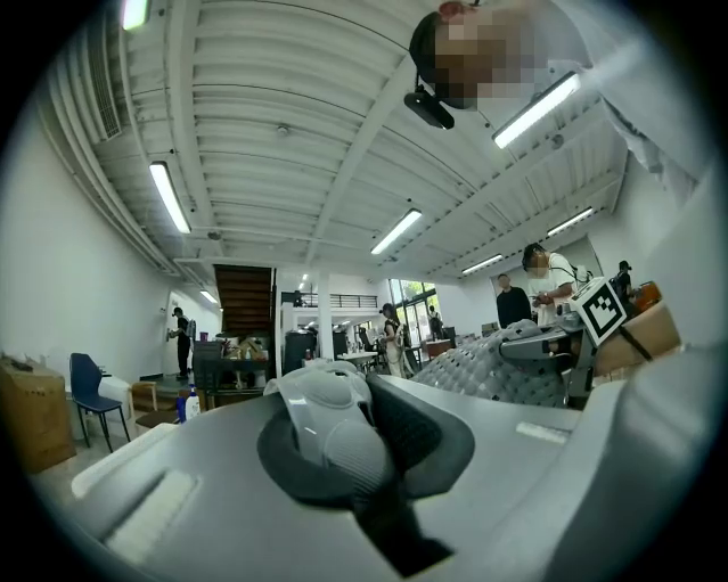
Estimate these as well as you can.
### Estimate how far from the lens the mat @ 488,368 is.
21 cm

### Of the two, the point at 341,265 and the point at 258,379, which is closest to the camera?
The point at 258,379

### Which is the more faraway one, the point at 401,259 or the point at 226,187?
The point at 401,259

### What's the depth of the point at 368,273 in this frame?
421 cm

### Camera-to-point at 345,260 range?
395 cm

### Estimate the distance between the camera and the point at 286,350.
301 cm

### Estimate, in the real 3D scene, the distance from the mat @ 488,368 to the point at 345,260.
388 cm

